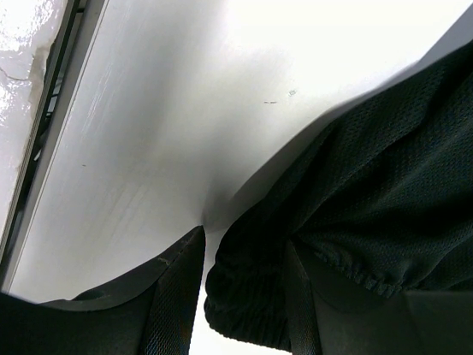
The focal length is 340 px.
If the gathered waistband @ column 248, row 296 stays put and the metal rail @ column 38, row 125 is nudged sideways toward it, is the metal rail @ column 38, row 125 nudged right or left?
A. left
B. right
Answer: B
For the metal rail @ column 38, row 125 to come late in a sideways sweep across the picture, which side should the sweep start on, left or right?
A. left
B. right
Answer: B
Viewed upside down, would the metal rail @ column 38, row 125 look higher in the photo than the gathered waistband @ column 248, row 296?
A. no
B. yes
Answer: A
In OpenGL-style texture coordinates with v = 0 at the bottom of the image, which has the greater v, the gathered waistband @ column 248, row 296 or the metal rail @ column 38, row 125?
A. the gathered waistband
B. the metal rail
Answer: B
